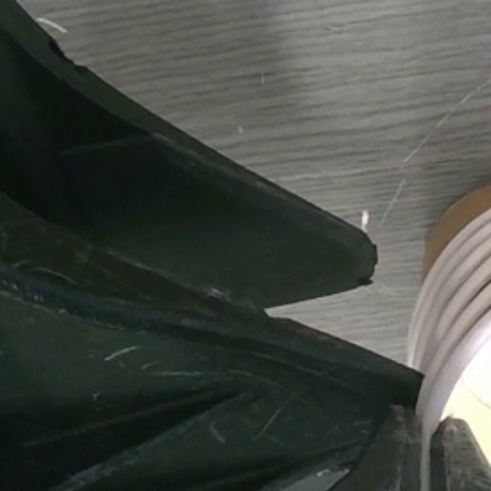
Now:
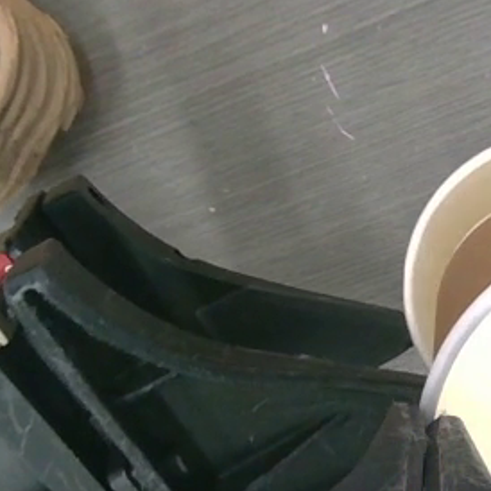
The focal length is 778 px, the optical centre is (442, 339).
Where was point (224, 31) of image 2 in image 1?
out of view
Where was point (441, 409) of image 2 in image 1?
moved
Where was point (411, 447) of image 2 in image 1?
on the gripper
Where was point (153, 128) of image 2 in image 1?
out of view
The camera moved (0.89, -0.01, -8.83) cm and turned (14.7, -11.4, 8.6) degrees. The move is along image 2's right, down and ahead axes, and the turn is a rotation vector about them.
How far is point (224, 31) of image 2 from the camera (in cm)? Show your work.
Same point in image 1: out of view, so can't triangulate
Depth by eye ~ 37.5 cm
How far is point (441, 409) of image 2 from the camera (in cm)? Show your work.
Same point in image 1: it moved, so can't triangulate
Depth by eye ~ 14.4 cm
